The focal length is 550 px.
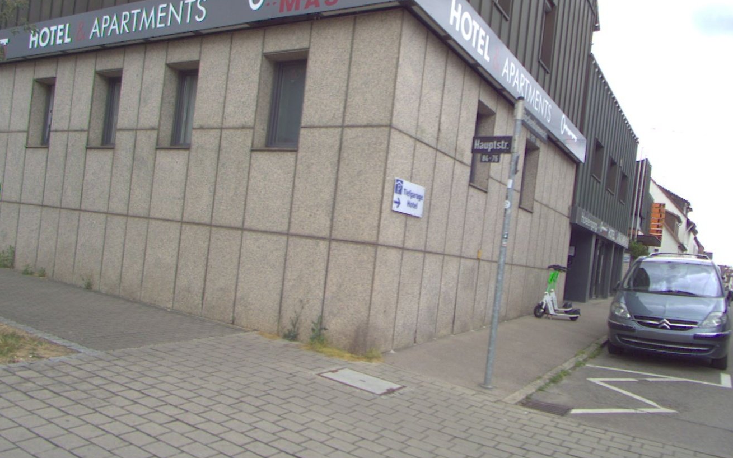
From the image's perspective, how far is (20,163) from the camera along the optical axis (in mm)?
11697

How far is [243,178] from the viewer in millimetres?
8149

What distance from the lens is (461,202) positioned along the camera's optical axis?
8699mm

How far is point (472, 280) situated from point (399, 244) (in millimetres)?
2701

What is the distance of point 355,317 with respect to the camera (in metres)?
6.85

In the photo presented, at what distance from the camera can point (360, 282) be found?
687 centimetres

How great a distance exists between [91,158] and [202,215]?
3.20 meters

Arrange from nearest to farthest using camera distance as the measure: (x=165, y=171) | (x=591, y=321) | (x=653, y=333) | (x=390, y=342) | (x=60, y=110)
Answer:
(x=390, y=342), (x=653, y=333), (x=165, y=171), (x=60, y=110), (x=591, y=321)

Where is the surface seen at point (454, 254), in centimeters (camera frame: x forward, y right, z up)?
(868, 140, -39)

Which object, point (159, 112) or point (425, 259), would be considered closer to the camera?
point (425, 259)

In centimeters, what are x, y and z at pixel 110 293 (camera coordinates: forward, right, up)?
(966, -441, -107)

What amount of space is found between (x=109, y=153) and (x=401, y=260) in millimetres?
5900

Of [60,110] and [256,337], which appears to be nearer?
[256,337]

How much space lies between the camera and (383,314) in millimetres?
6986

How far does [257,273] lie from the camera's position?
784 cm

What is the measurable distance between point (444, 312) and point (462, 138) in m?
2.61

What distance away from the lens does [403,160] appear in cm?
710

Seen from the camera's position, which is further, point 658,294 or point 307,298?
point 658,294

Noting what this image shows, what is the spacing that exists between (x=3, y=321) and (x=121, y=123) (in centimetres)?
409

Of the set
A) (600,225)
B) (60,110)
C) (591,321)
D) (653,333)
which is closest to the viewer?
(653,333)

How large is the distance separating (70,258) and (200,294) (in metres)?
3.56

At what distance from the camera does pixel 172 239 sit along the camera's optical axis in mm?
8904

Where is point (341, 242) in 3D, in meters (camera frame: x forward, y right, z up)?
(7.10, -0.32, -0.17)
